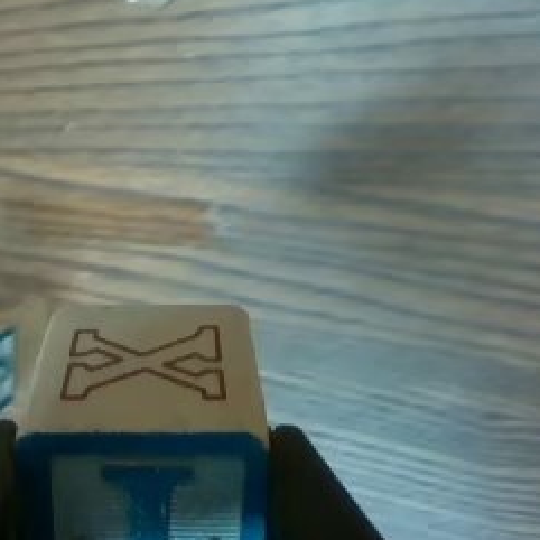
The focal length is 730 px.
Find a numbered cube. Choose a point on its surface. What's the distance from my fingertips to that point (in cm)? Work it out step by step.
Where the fingertips would meet: pixel (169, 463), depth ≈ 9.5 cm
Numbered cube: pixel (144, 426), depth ≈ 8.4 cm
Ahead = object depth - fingertip depth = 8.4 - 9.5 = -1.1 cm
Right of the fingertips ≈ -0.3 cm
Down from the fingertips ≈ -0.8 cm
Total distance = sqrt(ahead^2 + right^2 + down^2) = sqrt((-1.1)^2 + (-0.3)^2 + (-0.8)^2) = 1.4 cm
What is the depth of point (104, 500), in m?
0.085
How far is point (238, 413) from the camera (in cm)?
8.6
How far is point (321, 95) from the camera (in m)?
0.233
